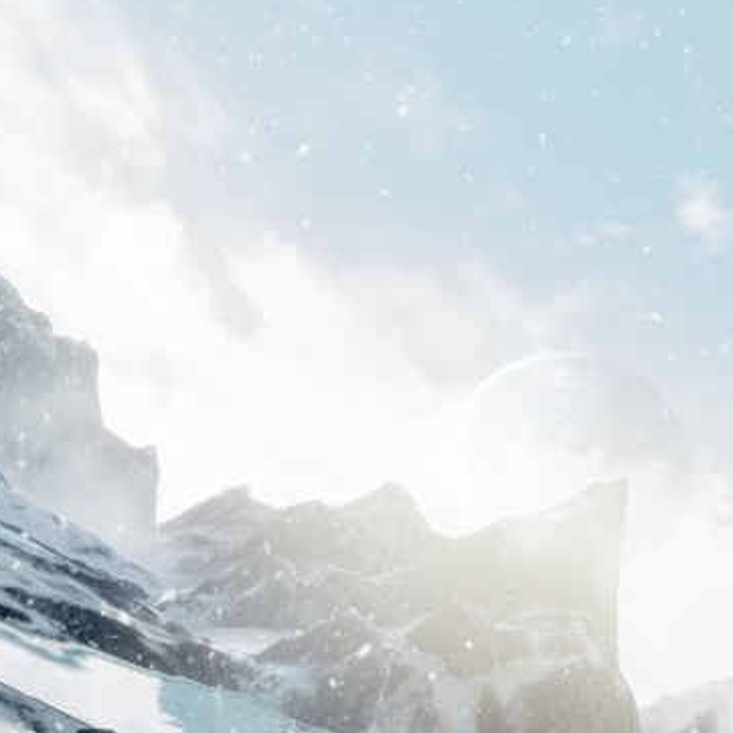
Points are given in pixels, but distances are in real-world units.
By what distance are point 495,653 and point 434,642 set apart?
4.00m

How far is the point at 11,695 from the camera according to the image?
11426 millimetres

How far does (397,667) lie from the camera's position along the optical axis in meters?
35.7

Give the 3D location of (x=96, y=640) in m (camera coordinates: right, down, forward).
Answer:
(-8.78, 9.30, 21.60)

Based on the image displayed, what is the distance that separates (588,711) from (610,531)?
3190 centimetres

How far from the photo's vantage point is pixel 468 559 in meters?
58.4

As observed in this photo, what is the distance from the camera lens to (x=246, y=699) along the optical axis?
28.3m

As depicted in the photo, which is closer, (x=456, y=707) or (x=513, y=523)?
(x=456, y=707)

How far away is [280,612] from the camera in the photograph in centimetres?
4513

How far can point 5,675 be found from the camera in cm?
1452

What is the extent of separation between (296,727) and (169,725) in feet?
37.1

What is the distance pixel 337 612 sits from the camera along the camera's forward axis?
4993cm

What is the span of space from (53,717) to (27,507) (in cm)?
6008

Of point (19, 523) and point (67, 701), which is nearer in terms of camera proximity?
point (67, 701)

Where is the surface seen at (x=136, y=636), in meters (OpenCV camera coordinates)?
(-8.36, 10.26, 24.02)

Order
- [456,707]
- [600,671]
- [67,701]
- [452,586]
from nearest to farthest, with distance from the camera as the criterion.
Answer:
[67,701] < [456,707] < [600,671] < [452,586]

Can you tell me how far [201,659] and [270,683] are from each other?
198 inches

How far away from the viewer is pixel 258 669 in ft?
100

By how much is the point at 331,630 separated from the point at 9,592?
58.5 feet

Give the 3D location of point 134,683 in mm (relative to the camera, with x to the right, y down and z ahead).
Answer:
(-7322, 10357, 20556)

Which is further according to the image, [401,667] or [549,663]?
[549,663]

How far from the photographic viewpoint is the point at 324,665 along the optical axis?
33.1 meters

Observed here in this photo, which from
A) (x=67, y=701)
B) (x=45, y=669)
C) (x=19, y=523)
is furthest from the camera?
(x=19, y=523)
